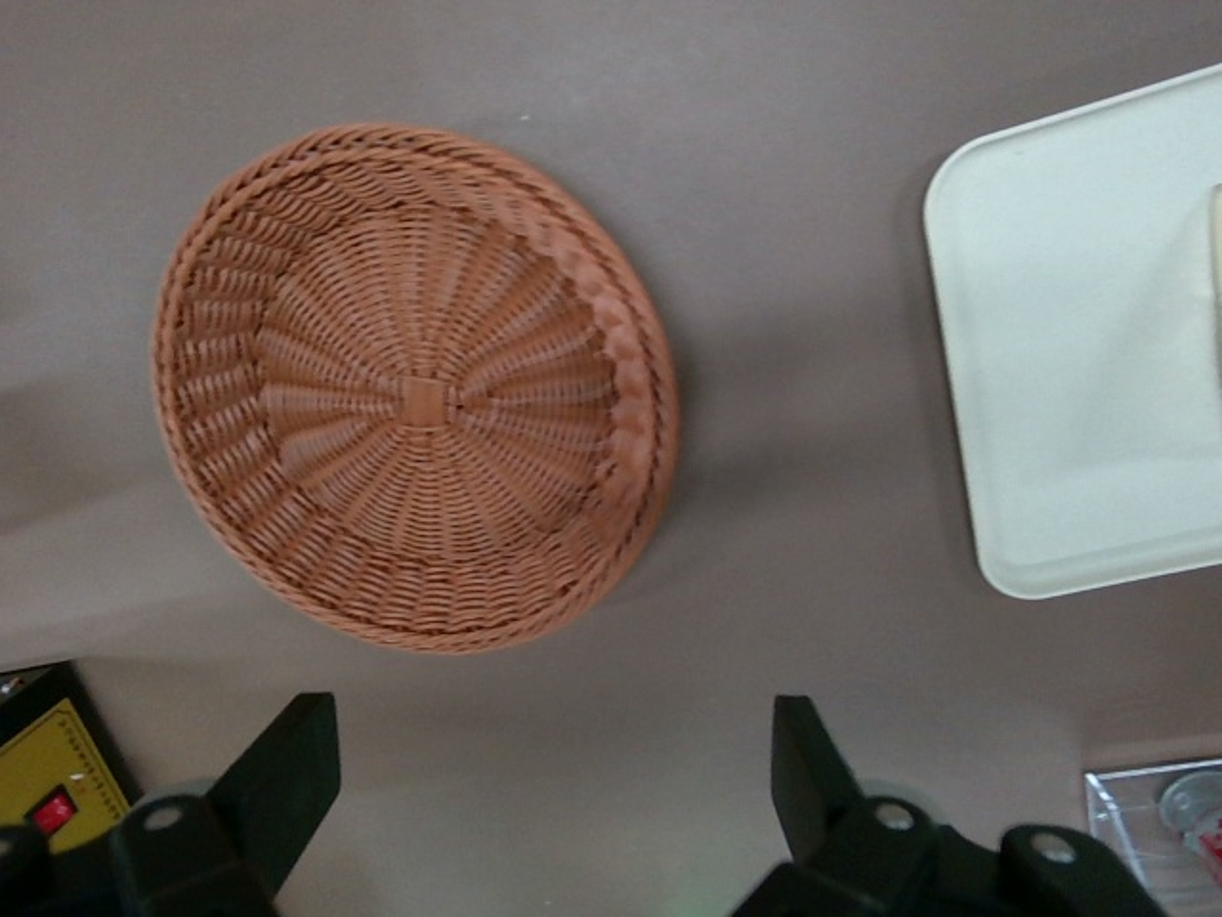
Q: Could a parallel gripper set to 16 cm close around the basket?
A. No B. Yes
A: A
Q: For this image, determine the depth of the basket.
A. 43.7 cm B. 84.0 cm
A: A
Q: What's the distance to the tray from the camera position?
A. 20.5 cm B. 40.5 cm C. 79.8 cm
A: B
